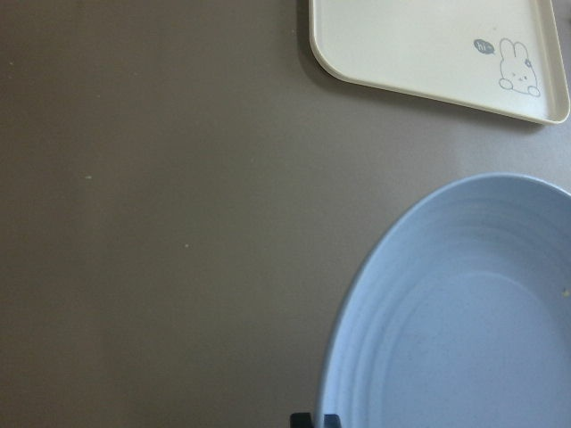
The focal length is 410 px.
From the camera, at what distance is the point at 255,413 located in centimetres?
26.5

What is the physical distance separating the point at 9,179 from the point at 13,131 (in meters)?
0.03

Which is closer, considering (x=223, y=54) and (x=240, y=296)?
(x=240, y=296)

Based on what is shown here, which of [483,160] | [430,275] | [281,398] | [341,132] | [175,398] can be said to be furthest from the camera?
[483,160]

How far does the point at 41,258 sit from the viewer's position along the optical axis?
9.44 inches

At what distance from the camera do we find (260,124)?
311mm

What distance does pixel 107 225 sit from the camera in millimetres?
257

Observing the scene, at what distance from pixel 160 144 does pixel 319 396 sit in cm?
19.5

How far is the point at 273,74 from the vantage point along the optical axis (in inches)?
12.79

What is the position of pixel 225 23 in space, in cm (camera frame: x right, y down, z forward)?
(-4.7, -14.8, 31.9)

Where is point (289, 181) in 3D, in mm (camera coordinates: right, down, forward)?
(3, -26, 310)

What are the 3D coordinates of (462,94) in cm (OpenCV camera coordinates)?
(16.9, -11.7, 39.7)

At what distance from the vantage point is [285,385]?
27.6 centimetres

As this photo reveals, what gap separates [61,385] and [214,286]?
0.10 metres

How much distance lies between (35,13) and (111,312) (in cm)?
19.9

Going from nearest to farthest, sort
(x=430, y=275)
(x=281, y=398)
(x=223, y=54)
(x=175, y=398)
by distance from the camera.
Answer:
(x=430, y=275) → (x=175, y=398) → (x=281, y=398) → (x=223, y=54)

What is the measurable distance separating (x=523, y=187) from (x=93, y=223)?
0.790 feet

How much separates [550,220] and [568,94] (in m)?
0.31

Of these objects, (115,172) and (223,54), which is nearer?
(115,172)

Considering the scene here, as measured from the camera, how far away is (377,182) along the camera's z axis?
13.39 inches

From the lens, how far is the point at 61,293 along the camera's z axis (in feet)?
0.79

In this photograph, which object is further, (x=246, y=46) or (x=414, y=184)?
(x=414, y=184)

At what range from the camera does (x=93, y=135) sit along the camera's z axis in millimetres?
265
